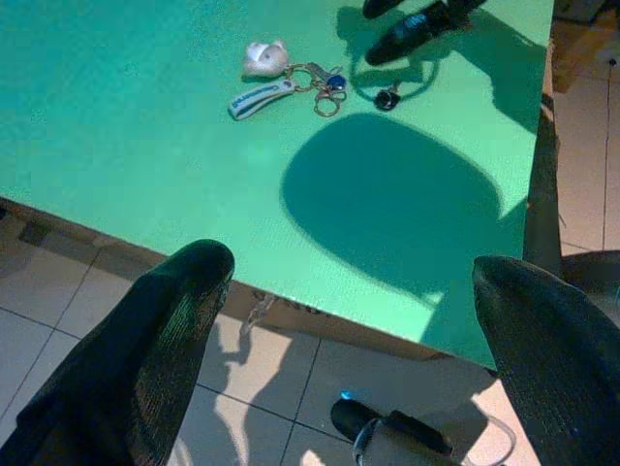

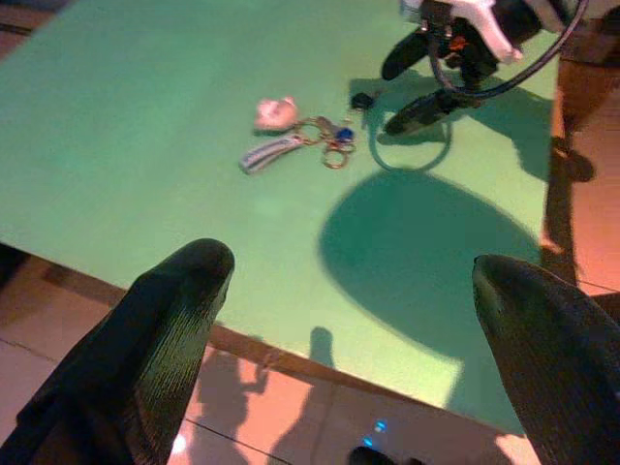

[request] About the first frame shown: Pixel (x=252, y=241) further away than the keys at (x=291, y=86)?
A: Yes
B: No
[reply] B
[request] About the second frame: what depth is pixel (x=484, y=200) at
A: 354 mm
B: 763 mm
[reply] A
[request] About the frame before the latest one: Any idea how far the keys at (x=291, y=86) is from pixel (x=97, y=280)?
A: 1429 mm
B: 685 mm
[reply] B
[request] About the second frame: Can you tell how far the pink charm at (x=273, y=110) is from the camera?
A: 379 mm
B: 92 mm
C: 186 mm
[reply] A
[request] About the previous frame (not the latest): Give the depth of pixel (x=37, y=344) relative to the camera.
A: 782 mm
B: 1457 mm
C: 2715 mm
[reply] A
